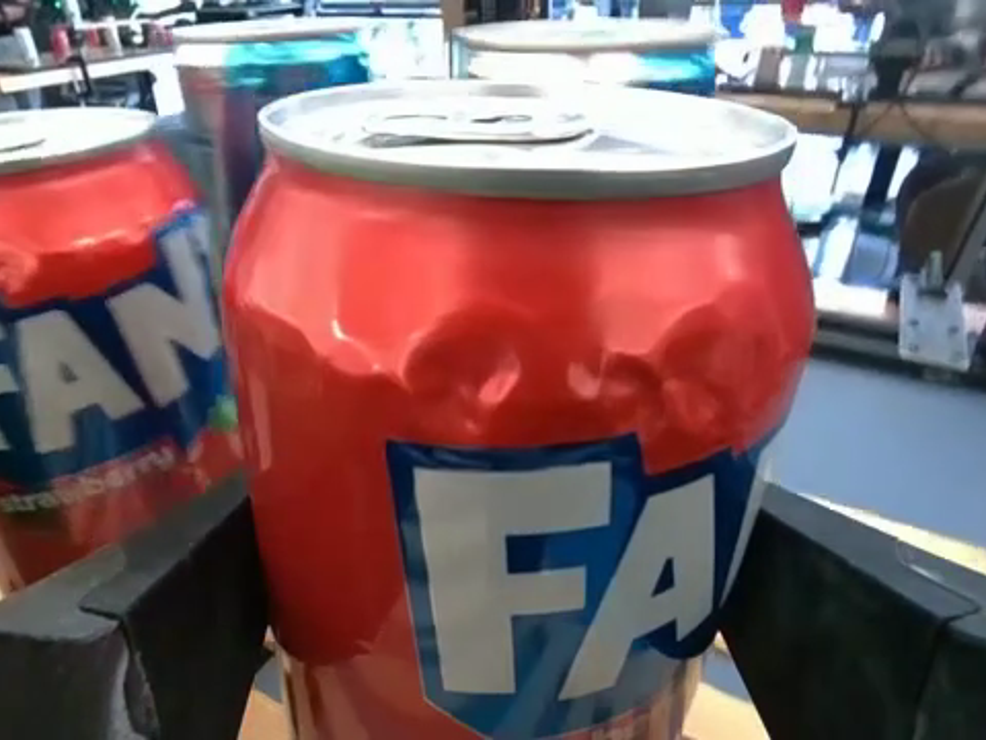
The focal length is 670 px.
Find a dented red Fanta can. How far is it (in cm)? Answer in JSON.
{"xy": [512, 391], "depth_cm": 5.9}
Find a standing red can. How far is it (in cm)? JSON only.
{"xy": [17, 327], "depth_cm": 11.3}
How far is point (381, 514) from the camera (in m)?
0.067
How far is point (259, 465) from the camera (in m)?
0.076
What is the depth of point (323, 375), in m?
0.062
